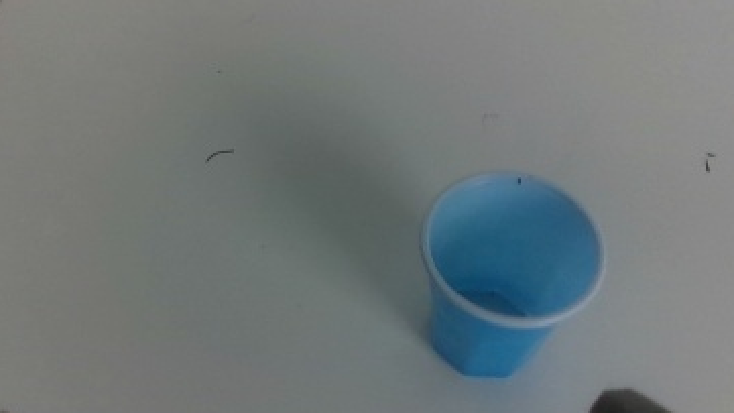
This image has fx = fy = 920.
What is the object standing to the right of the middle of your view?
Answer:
It's a light blue cup.
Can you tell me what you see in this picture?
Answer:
A light blue cup stands upright on a plain, pale grey surface with a few small dark marks, and a bit of something dark shows at the bottom edge.
Next: the point at (x=704, y=391) or the point at (x=7, y=88), which is closer to the camera?
Answer:
point at (x=704, y=391)
Please give distance of the cup at (x=509, y=273) from the point at (x=328, y=310). [inches] No need to be exact.
Answer:
3
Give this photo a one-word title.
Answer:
Cup
Camera-to-cup at (x=509, y=273) range, in inches? No need to be exact.
Answer:
17
